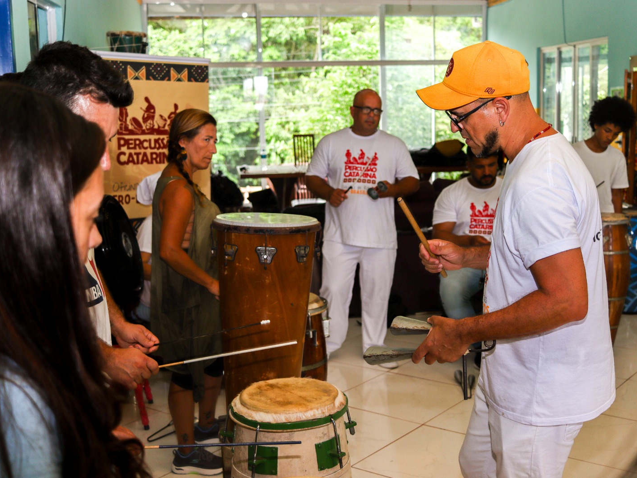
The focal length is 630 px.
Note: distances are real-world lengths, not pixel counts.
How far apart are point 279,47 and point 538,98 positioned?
14.5 feet

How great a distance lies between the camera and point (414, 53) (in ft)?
36.9

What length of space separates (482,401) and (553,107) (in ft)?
29.7

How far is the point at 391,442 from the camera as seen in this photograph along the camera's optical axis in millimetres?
3077

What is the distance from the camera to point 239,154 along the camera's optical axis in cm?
1108

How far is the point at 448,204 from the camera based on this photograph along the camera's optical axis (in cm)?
410

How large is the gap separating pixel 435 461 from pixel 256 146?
28.9 ft

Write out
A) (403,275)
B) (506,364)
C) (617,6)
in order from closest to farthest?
(506,364)
(403,275)
(617,6)

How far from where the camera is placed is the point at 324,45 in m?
10.9

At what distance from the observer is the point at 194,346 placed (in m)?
2.79

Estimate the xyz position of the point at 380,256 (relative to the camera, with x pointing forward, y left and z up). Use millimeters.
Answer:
(4200, -417, -118)

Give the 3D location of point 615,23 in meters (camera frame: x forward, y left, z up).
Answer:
(7.89, -3.73, 2.70)

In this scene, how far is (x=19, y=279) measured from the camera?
70 centimetres

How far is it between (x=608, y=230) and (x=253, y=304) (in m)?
2.58

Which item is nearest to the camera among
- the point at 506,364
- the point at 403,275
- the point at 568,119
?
the point at 506,364

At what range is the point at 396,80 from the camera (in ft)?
36.8

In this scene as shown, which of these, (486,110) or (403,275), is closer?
(486,110)

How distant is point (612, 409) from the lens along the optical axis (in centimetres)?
340

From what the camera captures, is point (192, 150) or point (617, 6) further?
point (617, 6)

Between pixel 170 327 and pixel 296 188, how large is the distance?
6102 mm

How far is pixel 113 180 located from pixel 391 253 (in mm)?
1987

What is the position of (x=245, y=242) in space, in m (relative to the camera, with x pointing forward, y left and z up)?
(2.58, 0.30, -0.01)

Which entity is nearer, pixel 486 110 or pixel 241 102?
pixel 486 110
